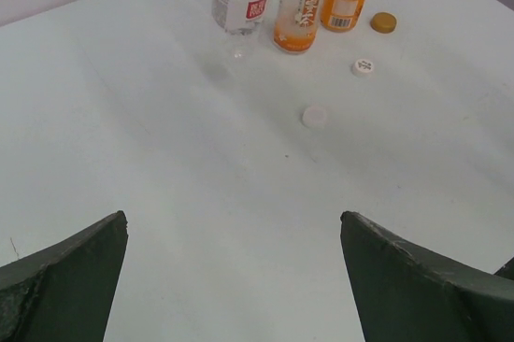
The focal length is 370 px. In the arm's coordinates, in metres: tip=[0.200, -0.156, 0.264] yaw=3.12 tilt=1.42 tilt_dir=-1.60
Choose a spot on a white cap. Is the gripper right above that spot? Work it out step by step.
White cap: at (314, 118)
Going straight down, the gripper lands at: (233, 322)
Offset right in the picture: about 0.111 m
Offset up in the picture: about 0.260 m
Picture right, in the arm's axes = (cos(yaw), sin(yaw)) = (cos(3.12), sin(3.12)) = (-1.000, 0.022)
Picture up, in the arm's axes = (-sin(yaw), cos(yaw)) = (-0.022, -1.000)
Move = offset right * picture right + offset up * picture up = 0.111 * (-1.000, 0.022) + 0.260 * (-0.022, -1.000) = (-0.117, -0.258) m
New position = tip + move = (0.200, -0.156) + (-0.117, -0.258) = (0.083, -0.414) m
Length of the move = sqrt((-0.117)^2 + (-0.258)^2) = 0.283 m
Lined up (within 0.02 m)? 0.283 >= 0.02, so no
